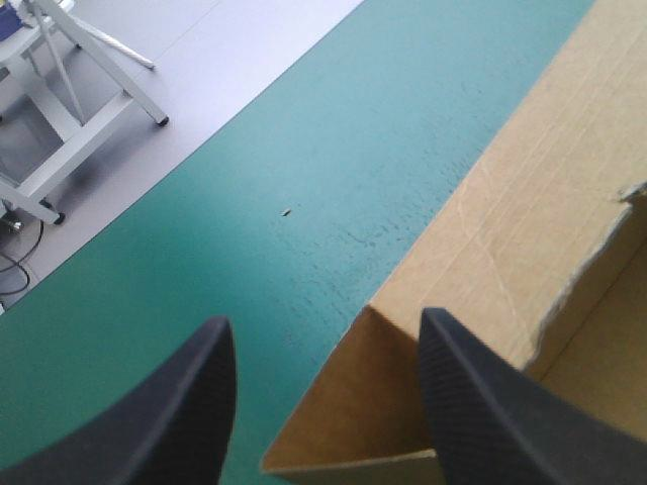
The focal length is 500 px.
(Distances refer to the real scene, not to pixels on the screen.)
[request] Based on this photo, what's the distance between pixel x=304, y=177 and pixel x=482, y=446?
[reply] My estimate is 490 millimetres.
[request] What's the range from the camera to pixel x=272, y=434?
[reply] The camera is 432 millimetres from pixel x=272, y=434.
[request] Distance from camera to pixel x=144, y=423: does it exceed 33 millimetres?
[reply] Yes.
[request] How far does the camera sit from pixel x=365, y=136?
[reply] Roughly 559 millimetres from the viewpoint.
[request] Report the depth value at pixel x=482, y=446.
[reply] Pixel x=482, y=446 sits about 79 millimetres away.
